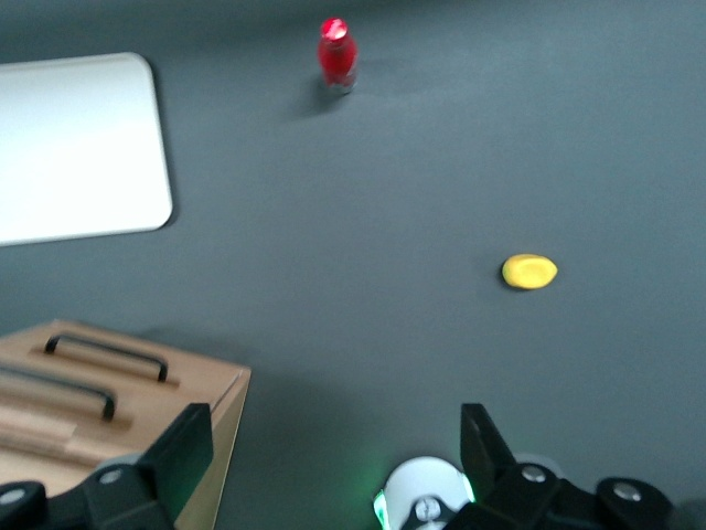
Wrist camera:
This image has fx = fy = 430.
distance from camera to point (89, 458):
41.8 cm.
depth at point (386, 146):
69.5 cm.
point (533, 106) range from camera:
69.2 cm.
